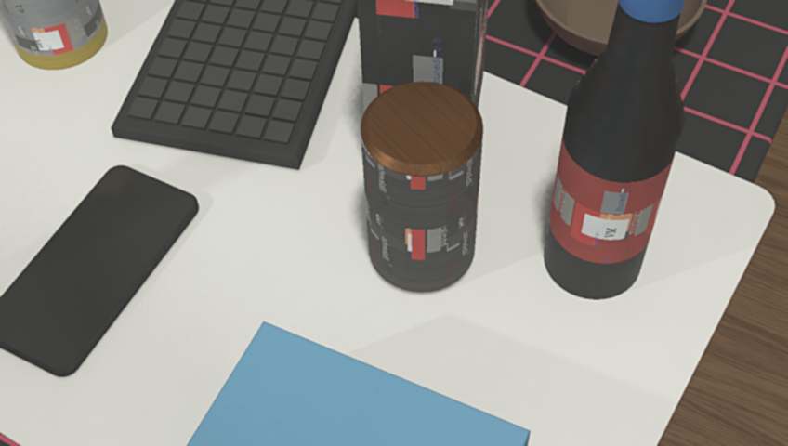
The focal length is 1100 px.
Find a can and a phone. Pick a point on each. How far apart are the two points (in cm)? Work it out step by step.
Can: at (422, 184), depth: about 57.7 cm
Phone: at (92, 268), depth: about 67.3 cm
Gap in the image plane: about 20.4 cm
Depth gap = 67.3 - 57.7 = 9.6 cm
Straight-line distance = sqrt(gap in the image plane^2 + depth gap^2) = sqrt(20.4^2 + 9.6^2) = 22.5 cm
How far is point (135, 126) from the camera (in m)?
0.732
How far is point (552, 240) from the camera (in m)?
0.648
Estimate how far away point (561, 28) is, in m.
0.743
